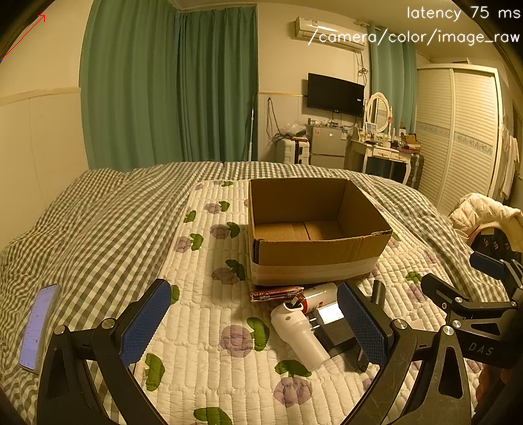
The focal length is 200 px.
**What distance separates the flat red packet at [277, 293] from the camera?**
About 25.3 cm.

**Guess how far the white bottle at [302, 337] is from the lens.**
About 21.0 cm.

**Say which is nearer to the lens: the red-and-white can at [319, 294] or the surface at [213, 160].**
The red-and-white can at [319, 294].

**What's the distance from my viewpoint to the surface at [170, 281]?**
About 28.3 cm.

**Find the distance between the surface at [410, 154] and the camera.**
About 177.8 cm.

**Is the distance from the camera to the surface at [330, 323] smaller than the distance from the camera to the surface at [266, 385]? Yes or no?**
No.

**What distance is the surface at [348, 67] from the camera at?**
About 169.1 cm.

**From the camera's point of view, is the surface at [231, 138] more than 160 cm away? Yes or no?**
Yes.

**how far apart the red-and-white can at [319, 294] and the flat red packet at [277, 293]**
About 7.3 cm.

